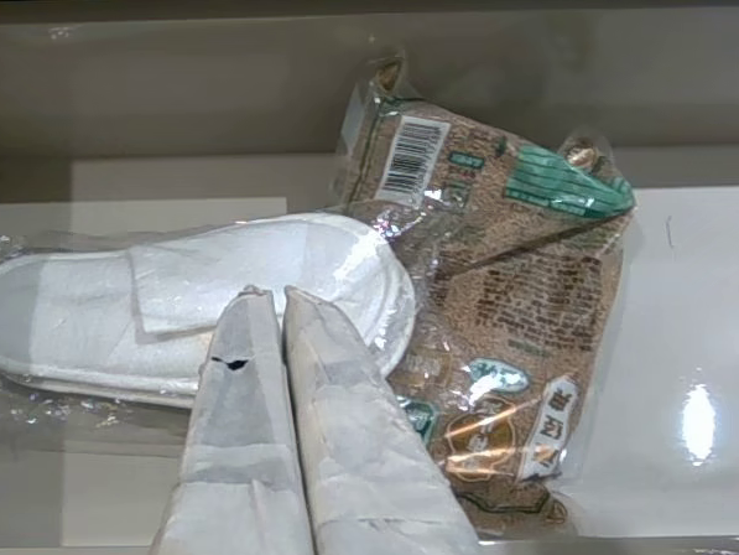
For the surface at (204, 3) and the surface at (577, 353), whose distance to the camera is larger?
A. the surface at (204, 3)
B. the surface at (577, 353)
Answer: B
At what distance from the camera does the surface at (275, 45) appear?
A. 45cm
B. 88cm
Answer: A
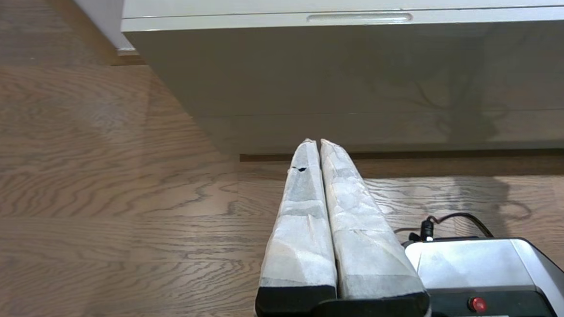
For the surface at (552, 286) and the cabinet drawer located at (367, 61), whose distance to the camera is larger?
A. the surface at (552, 286)
B. the cabinet drawer located at (367, 61)
Answer: A
At what distance from the camera does the surface at (13, 88) appear?
A. 58cm
B. 199cm
C. 369cm
D. 108cm
Answer: D
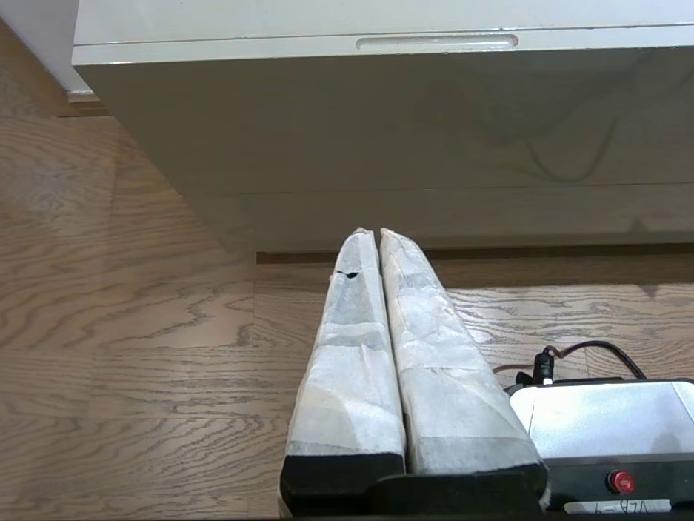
For the cabinet drawer located at (438, 107) and the surface at (679, 427), whose distance to the camera is larger?
A. the surface at (679, 427)
B. the cabinet drawer located at (438, 107)
Answer: A
At what distance from the camera does the surface at (194, 58) appear?
A. 37cm
B. 25cm
C. 16cm
Answer: A
